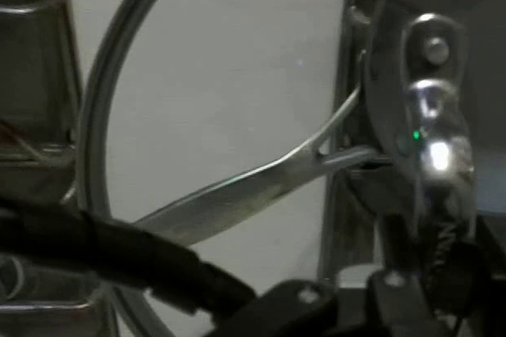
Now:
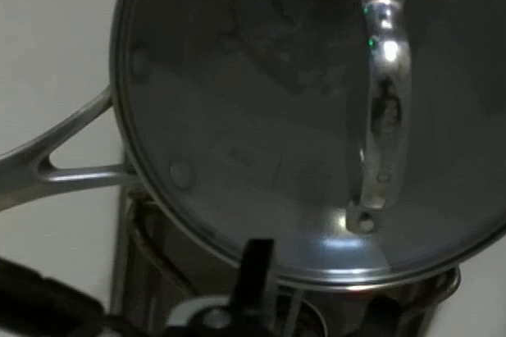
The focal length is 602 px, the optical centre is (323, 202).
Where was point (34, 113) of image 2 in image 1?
[263, 113]
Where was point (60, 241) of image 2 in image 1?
[282, 211]
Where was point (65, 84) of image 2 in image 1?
[286, 86]
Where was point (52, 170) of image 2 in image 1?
[323, 157]
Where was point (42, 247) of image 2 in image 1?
[268, 218]
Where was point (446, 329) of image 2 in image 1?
out of view
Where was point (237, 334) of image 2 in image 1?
on the gripper
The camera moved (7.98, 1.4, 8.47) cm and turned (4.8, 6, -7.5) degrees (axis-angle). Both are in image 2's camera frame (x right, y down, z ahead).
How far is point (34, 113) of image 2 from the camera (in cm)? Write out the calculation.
In image 1: (263, 113)
Lens distortion: small
Without the rotation = (263, 113) rotated by (-4.8, -6, 7.5) degrees = (208, 152)
Disparity in x = 208 − 34 = 174 px
Pixels from centre = 208 − 323 = -115 px
Depth = (focal length × move right − pixels from centre × move ahead) ÷ disparity = (602 × 7.98 − (-115) × 8.47) ÷ 174 = (4803.96 − (-974.05)) ÷ 174 = 5778.01 ÷ 174 = 33.2 cm
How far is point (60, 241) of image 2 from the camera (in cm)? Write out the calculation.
In image 1: (282, 211)
Lens distortion: small
Without the rotation = (282, 211) rotated by (-4.8, -6, 7.5) degrees = (214, 252)
Disparity in x = 214 − 60 = 154 px
Pixels from centre = 214 − 323 = -109 px
Depth = (focal length × move right − pixels from centre × move ahead) ÷ disparity = (602 × 7.98 − (-109) × 8.47) ÷ 154 = (4803.96 − (-923.23)) ÷ 154 = 5727.19 ÷ 154 = 37.2 cm
